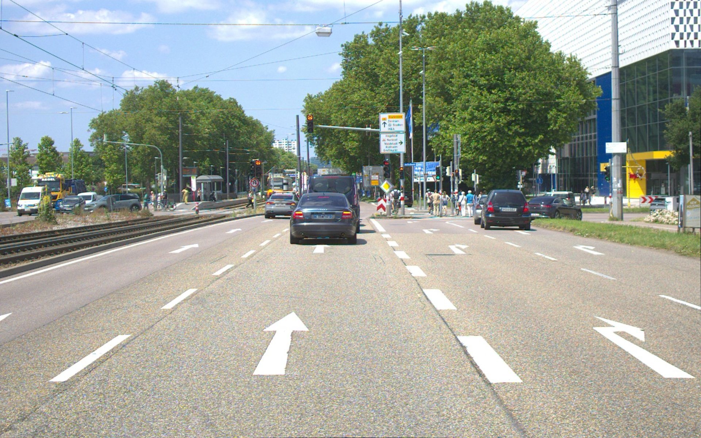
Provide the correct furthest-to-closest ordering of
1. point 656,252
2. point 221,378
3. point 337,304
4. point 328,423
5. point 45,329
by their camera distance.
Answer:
1. point 656,252
2. point 337,304
3. point 45,329
4. point 221,378
5. point 328,423

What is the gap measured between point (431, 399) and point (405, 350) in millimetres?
2670

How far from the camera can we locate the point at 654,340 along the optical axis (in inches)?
494

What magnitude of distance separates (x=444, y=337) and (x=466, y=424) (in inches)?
183

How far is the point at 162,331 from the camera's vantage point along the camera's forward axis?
13.2 meters

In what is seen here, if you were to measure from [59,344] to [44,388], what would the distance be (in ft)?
9.50

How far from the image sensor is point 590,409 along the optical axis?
27.8 ft

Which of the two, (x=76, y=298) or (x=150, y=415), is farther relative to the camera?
(x=76, y=298)

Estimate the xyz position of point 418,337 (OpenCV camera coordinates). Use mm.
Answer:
(720, 1246, 12796)

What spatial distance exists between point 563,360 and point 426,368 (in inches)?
52.4

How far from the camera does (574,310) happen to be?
15640mm

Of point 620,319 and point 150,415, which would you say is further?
point 620,319

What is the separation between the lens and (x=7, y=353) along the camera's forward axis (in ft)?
37.9

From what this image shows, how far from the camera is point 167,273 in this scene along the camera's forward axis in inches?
862

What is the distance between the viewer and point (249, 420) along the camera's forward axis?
8255mm

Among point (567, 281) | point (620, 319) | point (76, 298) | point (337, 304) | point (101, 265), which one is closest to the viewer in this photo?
point (620, 319)

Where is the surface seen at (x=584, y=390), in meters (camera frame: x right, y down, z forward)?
(1.77, 1.30, 9.36)

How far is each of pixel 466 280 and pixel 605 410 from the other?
1219 cm

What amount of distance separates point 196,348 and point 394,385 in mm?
2917

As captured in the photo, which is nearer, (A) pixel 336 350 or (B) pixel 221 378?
(B) pixel 221 378

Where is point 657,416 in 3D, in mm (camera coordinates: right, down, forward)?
(2074, 1347, 8394)

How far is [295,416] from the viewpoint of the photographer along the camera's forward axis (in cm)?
836

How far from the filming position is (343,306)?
1588 centimetres
